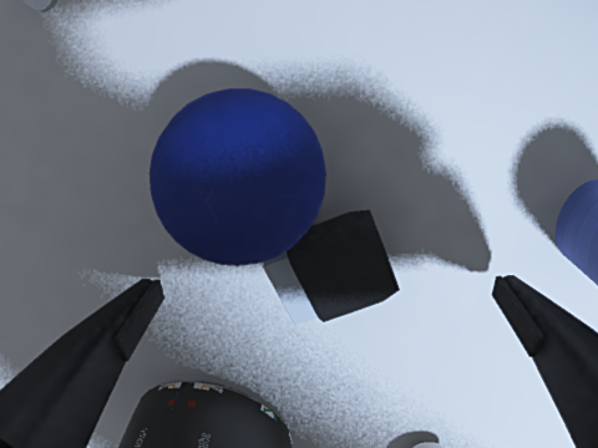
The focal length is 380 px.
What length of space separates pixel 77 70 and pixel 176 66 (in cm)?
3.6

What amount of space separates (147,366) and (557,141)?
17.8 centimetres

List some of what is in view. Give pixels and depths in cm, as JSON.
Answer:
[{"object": "plug", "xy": [333, 269], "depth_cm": 10.7}, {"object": "ball", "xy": [237, 177], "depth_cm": 7.1}]

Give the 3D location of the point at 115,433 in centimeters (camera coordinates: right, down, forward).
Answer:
(-10.1, 11.2, 16.9)

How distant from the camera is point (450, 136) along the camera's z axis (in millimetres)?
106

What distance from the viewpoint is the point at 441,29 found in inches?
3.70

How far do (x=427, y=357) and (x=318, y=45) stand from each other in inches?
4.65

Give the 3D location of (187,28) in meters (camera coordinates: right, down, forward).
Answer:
(-0.033, -0.056, 0.098)

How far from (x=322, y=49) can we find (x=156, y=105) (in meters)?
0.052

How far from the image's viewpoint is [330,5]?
0.308ft

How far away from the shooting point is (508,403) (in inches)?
5.82

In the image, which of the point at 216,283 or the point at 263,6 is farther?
the point at 216,283

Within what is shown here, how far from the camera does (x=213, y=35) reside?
0.099m

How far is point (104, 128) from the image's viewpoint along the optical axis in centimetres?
11.0

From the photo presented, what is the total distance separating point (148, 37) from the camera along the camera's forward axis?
9.9 centimetres

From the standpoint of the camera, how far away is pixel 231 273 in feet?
0.415

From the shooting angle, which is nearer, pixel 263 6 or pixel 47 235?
pixel 263 6
